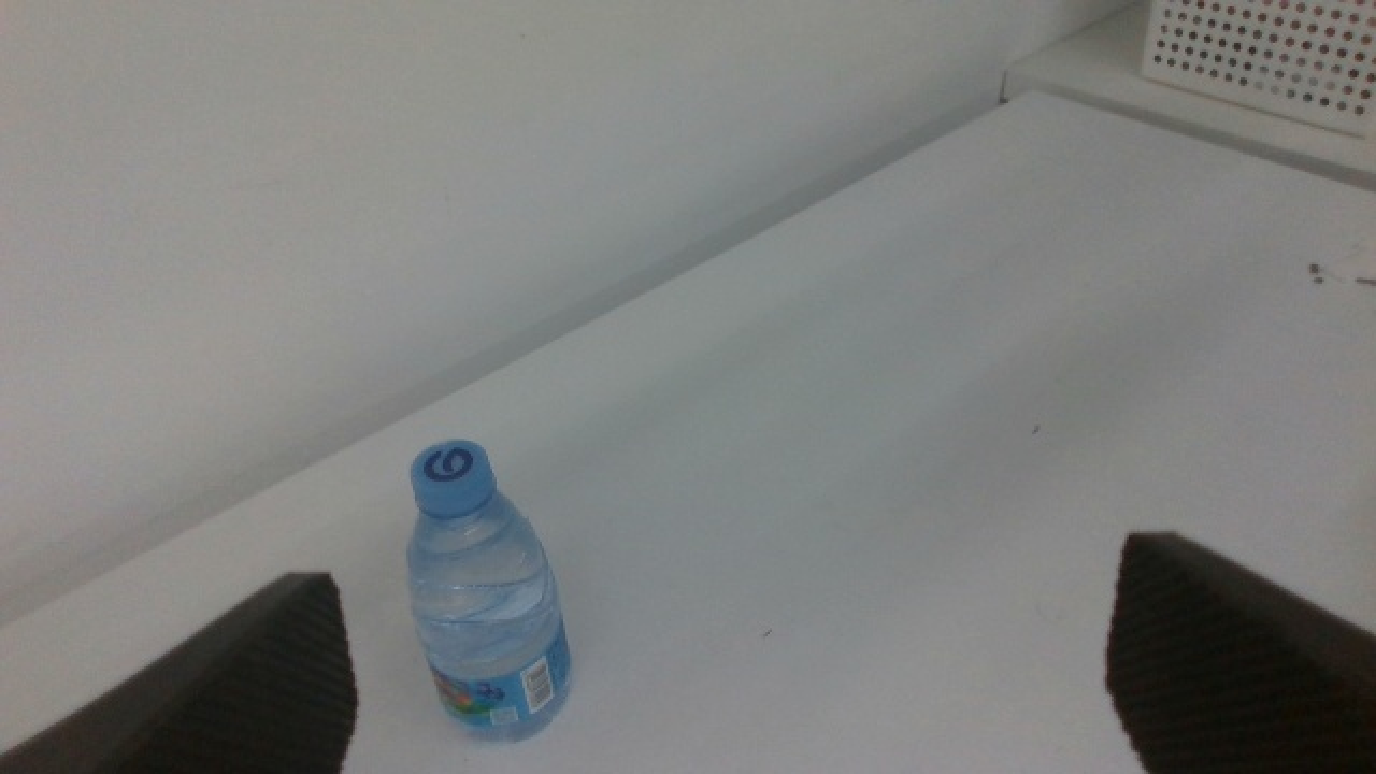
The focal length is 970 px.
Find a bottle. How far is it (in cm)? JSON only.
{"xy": [484, 592], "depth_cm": 40.6}
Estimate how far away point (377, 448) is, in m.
0.63
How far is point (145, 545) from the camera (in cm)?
64.4
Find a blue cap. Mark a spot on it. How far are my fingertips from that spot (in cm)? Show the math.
Where the fingertips would meet: pixel (728, 625), depth ≈ 11.9 cm
Blue cap: pixel (452, 469), depth ≈ 39.0 cm
Forward = object depth − fingertip depth = 39.0 − 11.9 = 27.1 cm
Right of the fingertips ≈ -10.2 cm
Down from the fingertips ≈ 0.3 cm
Total distance = √(forward² + right² + down²) = √(27.1² + (-10.2)² + 0.3²) = 29.0 cm
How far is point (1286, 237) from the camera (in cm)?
73.4
